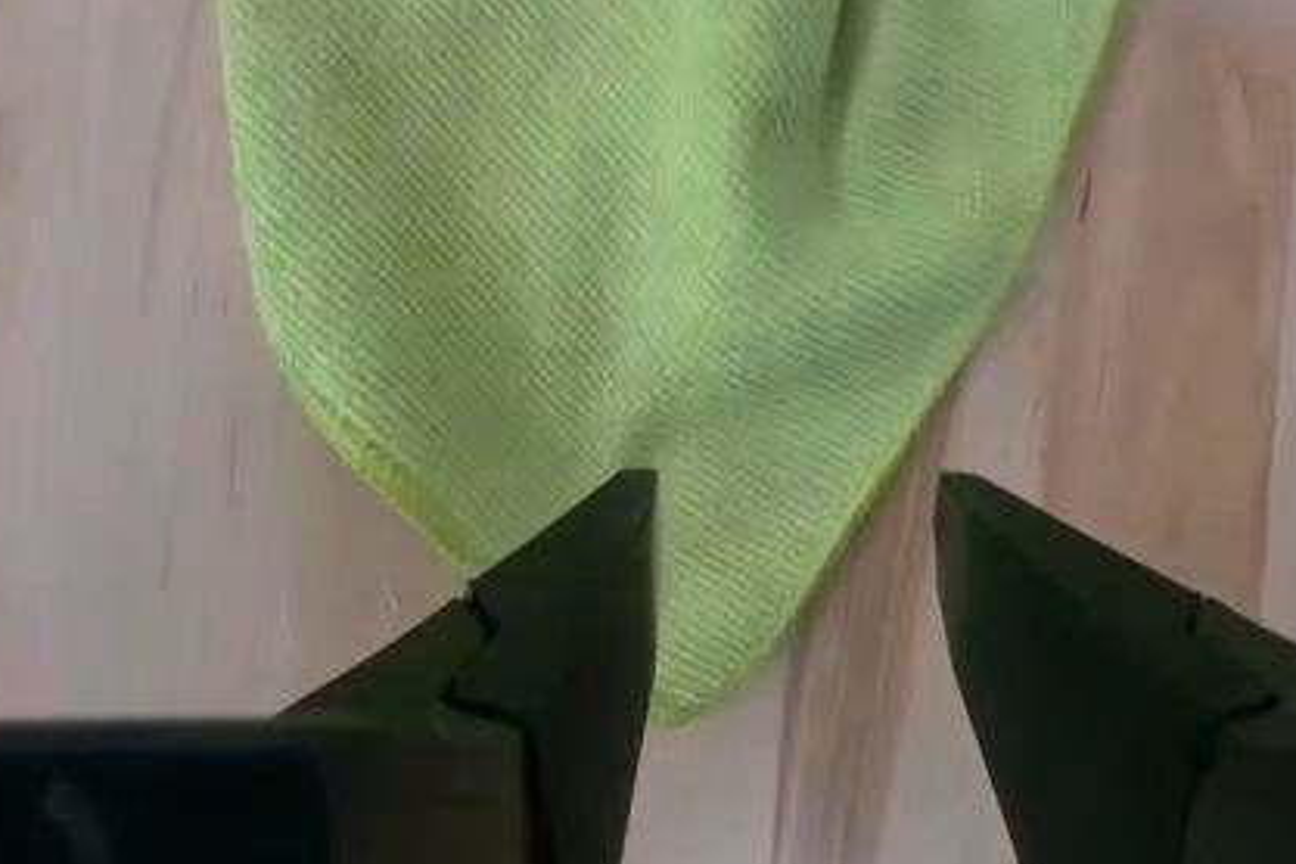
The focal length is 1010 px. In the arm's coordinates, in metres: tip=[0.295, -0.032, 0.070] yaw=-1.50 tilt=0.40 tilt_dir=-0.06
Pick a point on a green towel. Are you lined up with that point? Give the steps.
Green towel: at (669, 20)
Spot straight below the gripper: (745, 464)
Gap right in the image ≈ -0.014 m
Gap up in the image ≈ 0.077 m
Image right, in the arm's axes = (cos(yaw), sin(yaw)) = (cos(-1.50), sin(-1.50)) = (0.071, -0.997)
Image up, in the arm's axes = (-sin(yaw), cos(yaw)) = (0.997, 0.071)
Move = gap right · image right + gap up · image up = -0.014 · (0.071, -0.997) + 0.077 · (0.997, 0.071) = (0.076, 0.019) m
New position = tip + move = (0.295, -0.032) + (0.076, 0.019) = (0.371, -0.013) m
Distance to move = √(0.076² + 0.019²) = 0.078 m
Lined up (within 0.02 m)? 0.078 ≥ 0.02, so no
